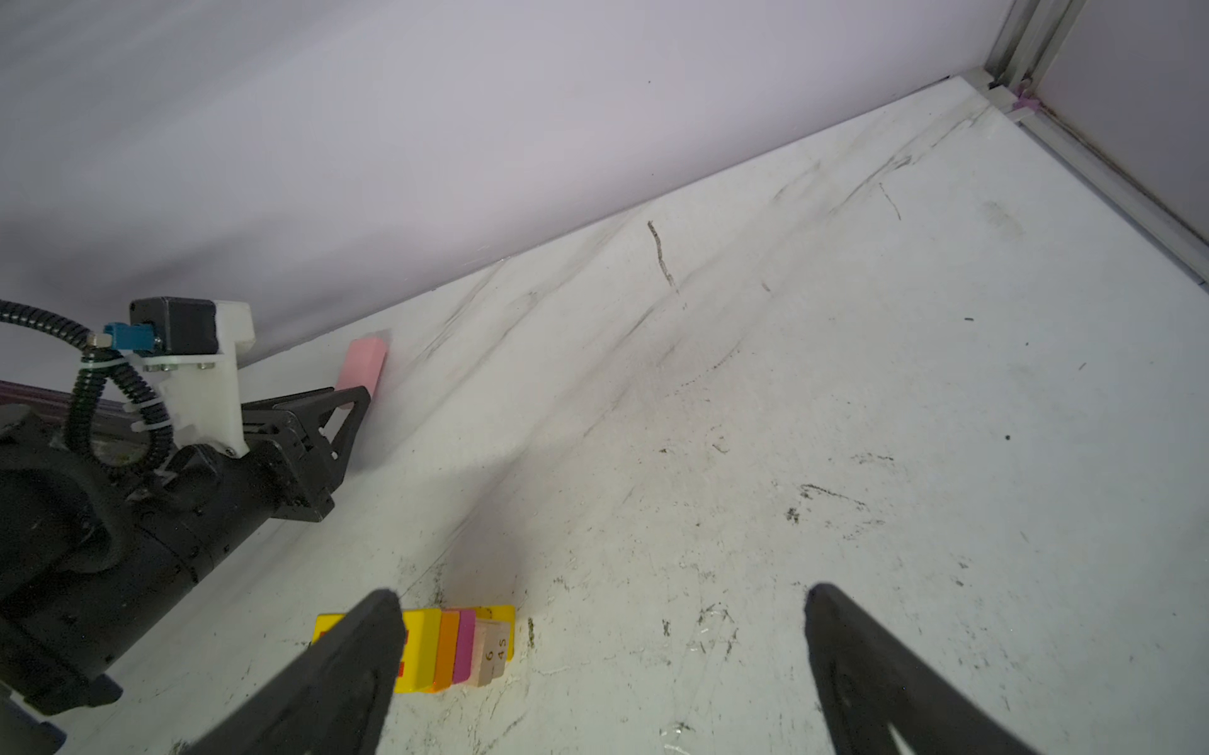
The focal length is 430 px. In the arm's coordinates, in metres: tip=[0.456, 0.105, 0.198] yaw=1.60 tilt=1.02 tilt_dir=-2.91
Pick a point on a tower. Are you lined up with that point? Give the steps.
Tower: pixel (458, 646)
Spot straight below the gripper: (690, 619)
Error right in the image ~ -0.100 m
Error up in the image ~ -0.010 m
Image right, in the arm's axes = (cos(yaw), sin(yaw)) = (cos(1.60), sin(1.60)) = (-0.029, 1.000)
Image up, in the arm's axes = (-sin(yaw), cos(yaw)) = (-1.000, -0.029)
Move = error right * image right + error up * image up = -0.100 * (-0.029, 1.000) + (-0.010) * (-1.000, -0.029) = (0.013, -0.100) m
Target = tip + move = (0.456, 0.105) + (0.013, -0.100) = (0.469, 0.005) m
Distance to move = sqrt(0.013**2 + (-0.100)**2) = 0.101 m
Lined up (within 0.02 m)? 0.101 >= 0.02, so no
